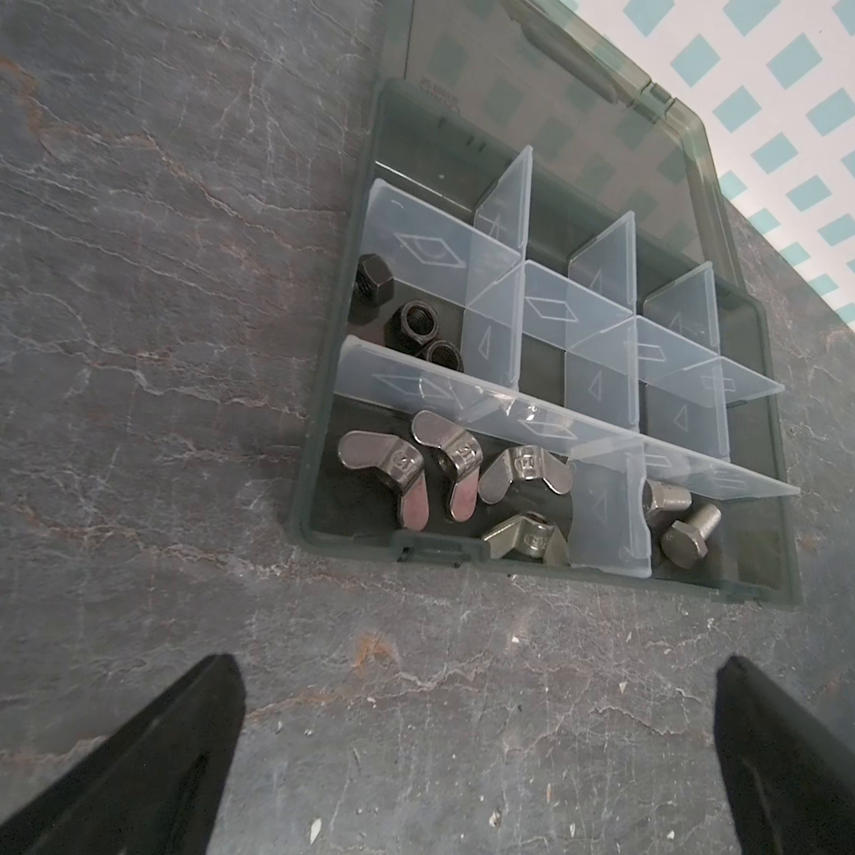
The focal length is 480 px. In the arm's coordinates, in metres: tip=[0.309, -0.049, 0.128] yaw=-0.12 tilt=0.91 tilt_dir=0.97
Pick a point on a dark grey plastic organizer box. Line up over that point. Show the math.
Dark grey plastic organizer box: at (613, 345)
Spot straight below the gripper: (311, 634)
Error right in the picture ≈ 0.136 m
Error up in the picture ≈ 0.132 m
Picture right, in the arm's axes = (cos(yaw), sin(yaw)) = (cos(-0.12), sin(-0.12)) = (0.993, -0.120)
Picture up, in the arm's axes = (-sin(yaw), cos(yaw)) = (0.120, 0.993)
Move = error right * picture right + error up * picture up = 0.136 * (0.993, -0.120) + 0.132 * (0.120, 0.993) = (0.151, 0.115) m
Goal = tip + move = (0.309, -0.049) + (0.151, 0.115) = (0.460, 0.066) m
Length of the move = sqrt(0.151^2 + 0.115^2) = 0.190 m
Already lined up (within 0.02 m)? 0.190 >= 0.02, so no
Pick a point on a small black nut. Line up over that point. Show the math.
Small black nut: at (375, 286)
Spot straight below the gripper: (311, 634)
Error right in the picture ≈ 0.009 m
Error up in the picture ≈ 0.140 m
Picture right, in the arm's axes = (cos(yaw), sin(yaw)) = (cos(-0.12), sin(-0.12)) = (0.993, -0.120)
Picture up, in the arm's axes = (-sin(yaw), cos(yaw)) = (0.120, 0.993)
Move = error right * picture right + error up * picture up = 0.009 * (0.993, -0.120) + 0.140 * (0.120, 0.993) = (0.026, 0.138) m
Goal = tip + move = (0.309, -0.049) + (0.026, 0.138) = (0.335, 0.089) m
Length of the move = sqrt(0.026^2 + 0.138^2) = 0.140 m
Already lined up (within 0.02 m)? 0.140 >= 0.02, so no
